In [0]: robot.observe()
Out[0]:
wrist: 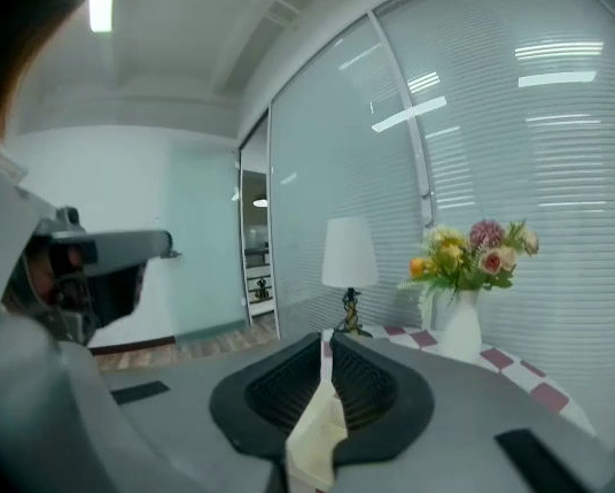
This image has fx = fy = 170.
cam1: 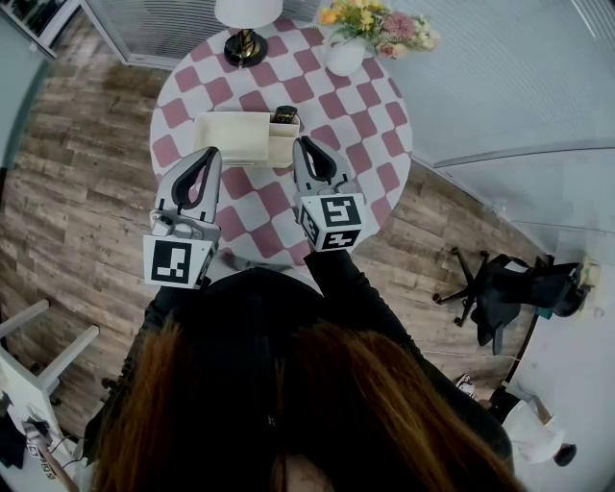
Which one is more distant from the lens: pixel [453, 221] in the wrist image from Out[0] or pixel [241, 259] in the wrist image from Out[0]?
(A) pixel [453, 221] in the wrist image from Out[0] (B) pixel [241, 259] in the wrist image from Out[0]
B
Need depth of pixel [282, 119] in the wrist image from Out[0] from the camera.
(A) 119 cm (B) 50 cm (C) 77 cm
A
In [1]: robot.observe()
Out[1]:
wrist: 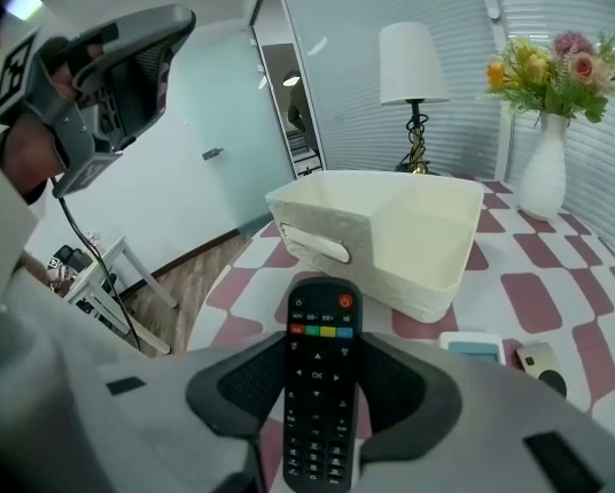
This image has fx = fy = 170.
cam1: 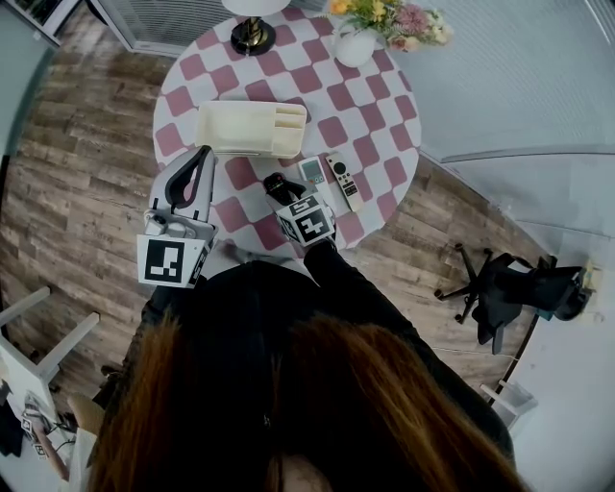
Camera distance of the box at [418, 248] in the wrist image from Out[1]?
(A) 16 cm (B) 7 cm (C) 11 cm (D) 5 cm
A
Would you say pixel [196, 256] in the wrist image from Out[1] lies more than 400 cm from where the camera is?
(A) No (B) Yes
A
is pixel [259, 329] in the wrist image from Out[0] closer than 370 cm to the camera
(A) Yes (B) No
A
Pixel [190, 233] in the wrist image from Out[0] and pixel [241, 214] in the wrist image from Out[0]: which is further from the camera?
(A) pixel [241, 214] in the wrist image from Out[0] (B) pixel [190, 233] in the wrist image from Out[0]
A
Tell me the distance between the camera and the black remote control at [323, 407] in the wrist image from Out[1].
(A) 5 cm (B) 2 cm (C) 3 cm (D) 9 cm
D
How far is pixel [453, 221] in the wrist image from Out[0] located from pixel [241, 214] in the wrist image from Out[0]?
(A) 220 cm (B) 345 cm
A
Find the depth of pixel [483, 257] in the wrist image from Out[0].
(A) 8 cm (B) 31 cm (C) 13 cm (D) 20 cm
D
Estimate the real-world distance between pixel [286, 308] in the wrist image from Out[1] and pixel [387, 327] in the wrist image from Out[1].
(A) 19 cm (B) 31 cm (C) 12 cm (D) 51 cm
C
